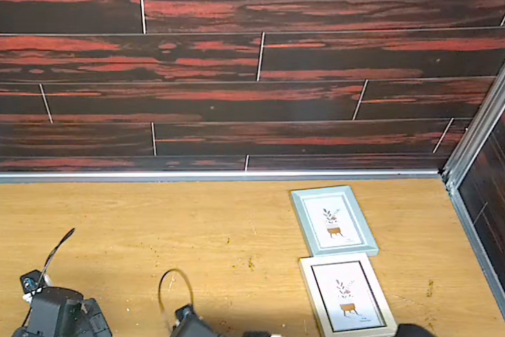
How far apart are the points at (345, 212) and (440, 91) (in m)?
0.321
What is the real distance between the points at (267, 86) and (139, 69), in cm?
26.4
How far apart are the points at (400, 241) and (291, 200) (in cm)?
25.3
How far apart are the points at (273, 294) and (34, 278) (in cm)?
49.5
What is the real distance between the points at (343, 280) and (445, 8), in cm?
54.6
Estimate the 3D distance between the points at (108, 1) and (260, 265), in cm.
59.4
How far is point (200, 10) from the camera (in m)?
0.921
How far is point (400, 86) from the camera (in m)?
1.056
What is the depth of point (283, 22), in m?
0.938
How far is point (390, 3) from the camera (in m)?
0.912
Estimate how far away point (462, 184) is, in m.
1.249
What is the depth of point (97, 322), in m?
0.781
